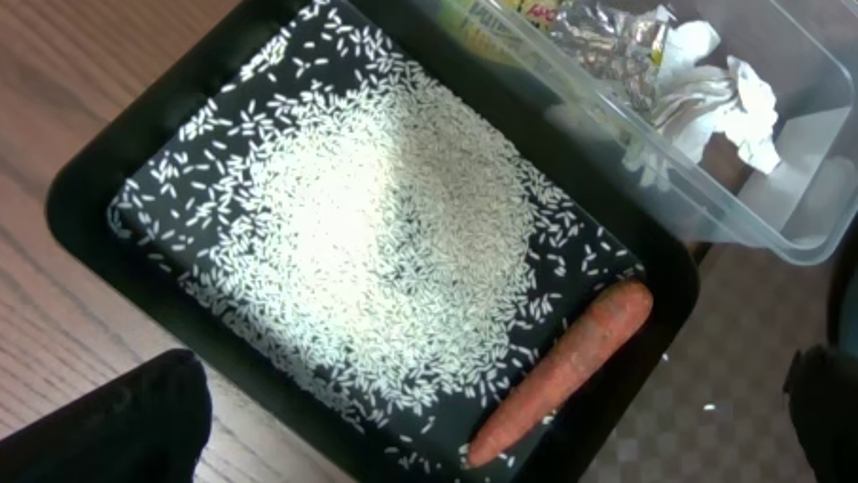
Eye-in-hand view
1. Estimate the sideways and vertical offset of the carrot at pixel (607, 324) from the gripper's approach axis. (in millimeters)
59 mm right, then 145 mm down.
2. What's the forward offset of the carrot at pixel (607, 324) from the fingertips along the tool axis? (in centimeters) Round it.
18 cm.
